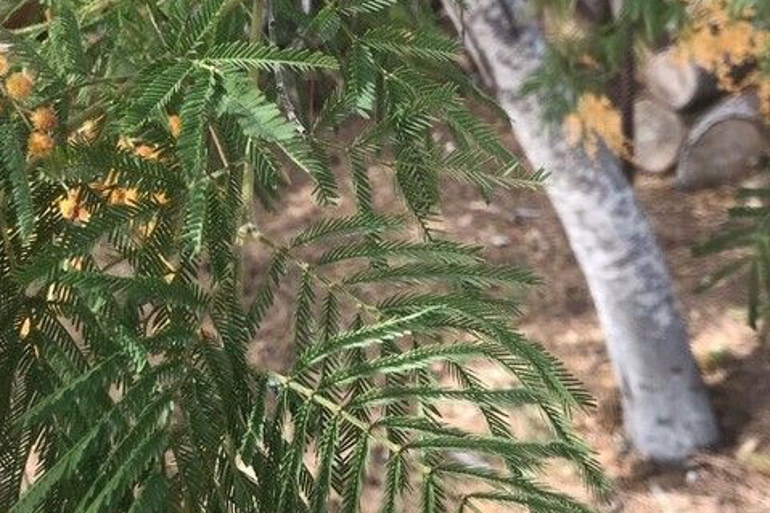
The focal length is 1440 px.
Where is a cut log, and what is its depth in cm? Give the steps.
Location: (722, 143)
Endpoints: (682, 187), (757, 103)
Apparent size = sqrt((757 - 682)**2 + (187 - 103)**2) = 113 px
Physical size ~ 22.0 cm
Distance = focal length * physical size / apparent size = 1440 * 22.0 / 113 = 280.4 cm
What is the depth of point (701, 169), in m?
2.847
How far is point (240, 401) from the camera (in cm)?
119.1
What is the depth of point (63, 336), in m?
1.213
